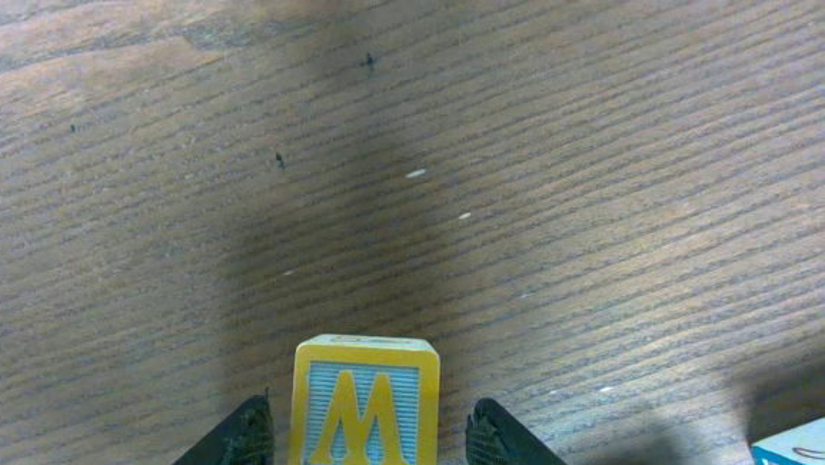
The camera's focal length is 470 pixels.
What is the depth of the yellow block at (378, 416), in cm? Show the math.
Actual size ~ 2.8 cm
Edges: (291, 412), (437, 419)
Apparent size = sqrt((437 - 291)**2 + (419 - 412)**2) = 146 px
Distance from the camera = focal length * actual size / apparent size = 470 * 2.8 / 146 = 9.0 cm
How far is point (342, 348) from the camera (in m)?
0.092
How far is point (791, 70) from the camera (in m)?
0.127
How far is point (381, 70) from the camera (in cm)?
13.2
